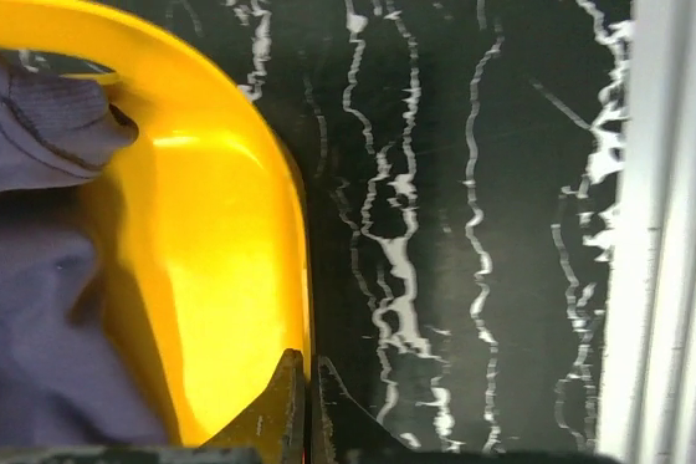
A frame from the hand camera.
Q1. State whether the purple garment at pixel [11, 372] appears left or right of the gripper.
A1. For alignment with the purple garment at pixel [11, 372], the direction of travel is left.

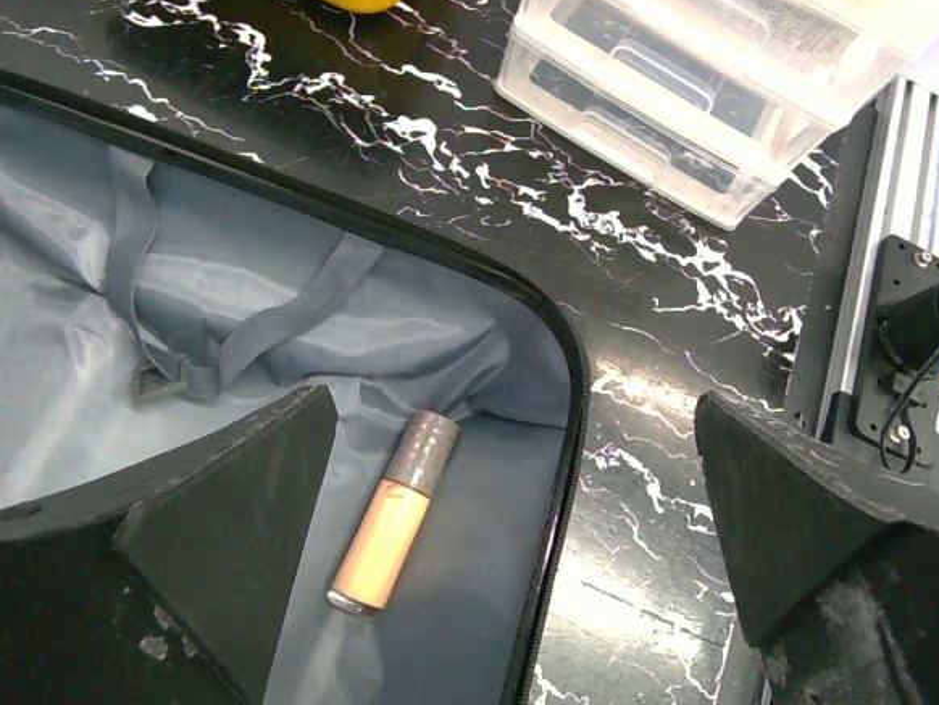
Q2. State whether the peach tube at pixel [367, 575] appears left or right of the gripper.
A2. For alignment with the peach tube at pixel [367, 575], the direction of travel is left.

